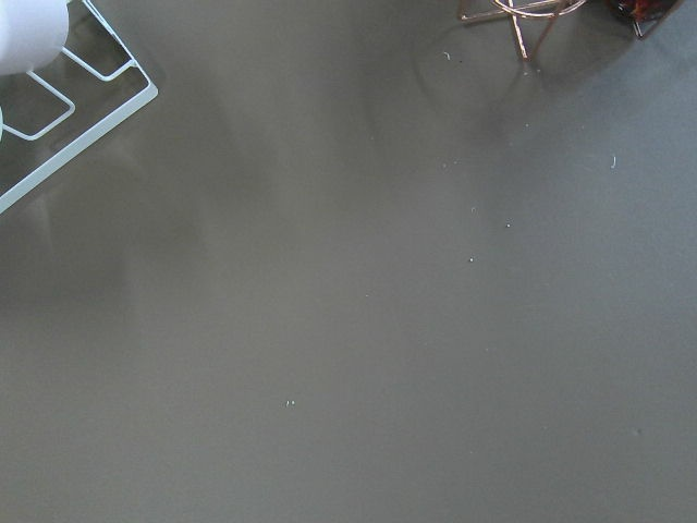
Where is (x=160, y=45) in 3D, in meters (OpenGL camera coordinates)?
(-0.149, 0.174, -0.401)

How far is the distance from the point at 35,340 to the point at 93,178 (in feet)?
0.42

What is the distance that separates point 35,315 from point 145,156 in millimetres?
144

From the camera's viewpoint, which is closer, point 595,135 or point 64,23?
point 64,23

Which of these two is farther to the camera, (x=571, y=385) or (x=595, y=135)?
(x=595, y=135)

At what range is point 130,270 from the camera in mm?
376

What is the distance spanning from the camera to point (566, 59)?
38.5cm

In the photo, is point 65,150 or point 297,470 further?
point 65,150

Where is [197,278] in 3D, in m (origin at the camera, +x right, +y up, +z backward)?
(-0.111, -0.010, -0.373)

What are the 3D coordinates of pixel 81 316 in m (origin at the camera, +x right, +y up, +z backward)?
(-0.197, -0.038, -0.373)

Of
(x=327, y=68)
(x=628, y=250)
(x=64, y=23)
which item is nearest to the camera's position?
(x=64, y=23)

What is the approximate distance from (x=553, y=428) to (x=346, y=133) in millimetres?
257

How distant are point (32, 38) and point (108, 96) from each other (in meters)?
0.09

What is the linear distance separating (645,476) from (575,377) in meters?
0.08

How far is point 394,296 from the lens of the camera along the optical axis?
1.198 feet

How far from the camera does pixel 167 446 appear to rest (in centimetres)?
35.8

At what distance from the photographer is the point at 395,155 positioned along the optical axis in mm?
380

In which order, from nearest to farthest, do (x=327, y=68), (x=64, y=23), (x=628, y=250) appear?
(x=64, y=23) < (x=628, y=250) < (x=327, y=68)

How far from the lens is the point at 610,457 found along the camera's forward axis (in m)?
0.34

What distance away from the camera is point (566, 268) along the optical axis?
0.36 meters

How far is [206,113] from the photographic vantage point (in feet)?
1.28

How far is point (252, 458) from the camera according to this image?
35.4cm

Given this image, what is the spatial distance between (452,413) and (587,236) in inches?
6.26
